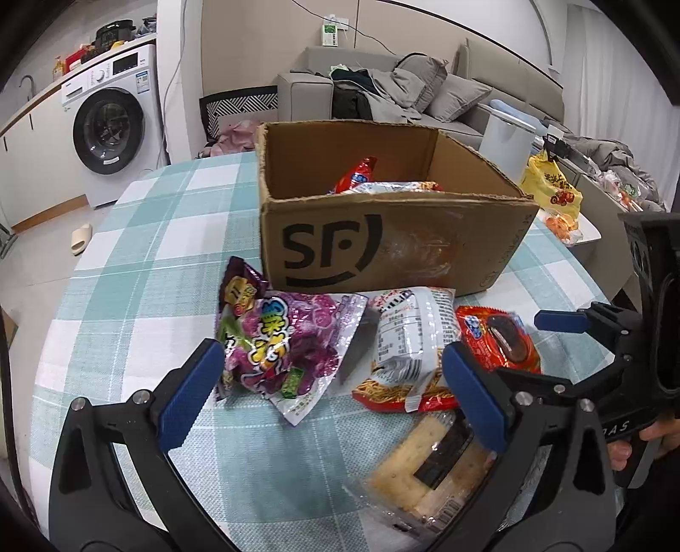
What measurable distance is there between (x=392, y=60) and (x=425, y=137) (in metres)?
1.778

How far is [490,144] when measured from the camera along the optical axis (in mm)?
537

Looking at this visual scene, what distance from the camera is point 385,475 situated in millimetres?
102

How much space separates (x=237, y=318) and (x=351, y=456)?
10.5 centimetres

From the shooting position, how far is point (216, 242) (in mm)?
250

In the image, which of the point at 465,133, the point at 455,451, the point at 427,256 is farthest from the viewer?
the point at 465,133

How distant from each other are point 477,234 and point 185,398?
181 mm

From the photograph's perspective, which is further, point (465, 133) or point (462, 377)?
point (465, 133)

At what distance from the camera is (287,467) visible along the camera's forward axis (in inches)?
4.56

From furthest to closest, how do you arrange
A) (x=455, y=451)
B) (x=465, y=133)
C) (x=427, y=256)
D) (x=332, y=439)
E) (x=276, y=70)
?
(x=276, y=70) → (x=465, y=133) → (x=427, y=256) → (x=332, y=439) → (x=455, y=451)

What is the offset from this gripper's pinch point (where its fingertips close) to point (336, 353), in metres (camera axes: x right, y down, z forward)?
(0.003, 0.017, 0.022)

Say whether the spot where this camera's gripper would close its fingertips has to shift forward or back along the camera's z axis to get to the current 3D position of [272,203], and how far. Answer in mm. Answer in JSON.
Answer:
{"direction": "back", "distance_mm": 18}

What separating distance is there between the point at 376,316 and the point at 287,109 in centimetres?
115.5

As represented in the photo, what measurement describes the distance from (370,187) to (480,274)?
116 mm

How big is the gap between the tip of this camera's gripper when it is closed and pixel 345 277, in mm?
40

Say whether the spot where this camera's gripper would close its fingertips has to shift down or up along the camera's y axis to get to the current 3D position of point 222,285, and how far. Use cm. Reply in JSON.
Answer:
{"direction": "up", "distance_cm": 2.5}

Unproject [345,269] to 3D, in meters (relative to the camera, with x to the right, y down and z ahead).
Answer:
(0.007, 0.002, 0.152)

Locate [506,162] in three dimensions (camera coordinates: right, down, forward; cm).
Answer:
(44.8, -26.8, 52.9)

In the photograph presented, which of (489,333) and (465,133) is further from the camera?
(465,133)

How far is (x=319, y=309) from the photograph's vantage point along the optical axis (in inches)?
5.69

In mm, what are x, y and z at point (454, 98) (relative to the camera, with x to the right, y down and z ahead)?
(766, -1058, 1263)

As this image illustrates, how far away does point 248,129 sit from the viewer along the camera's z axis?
1534 mm

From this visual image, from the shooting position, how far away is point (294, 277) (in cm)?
14.8

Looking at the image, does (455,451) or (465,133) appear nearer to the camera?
(455,451)

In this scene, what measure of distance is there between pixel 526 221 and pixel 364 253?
13.4cm

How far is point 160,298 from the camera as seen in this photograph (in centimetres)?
19.3

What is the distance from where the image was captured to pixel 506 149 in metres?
0.506
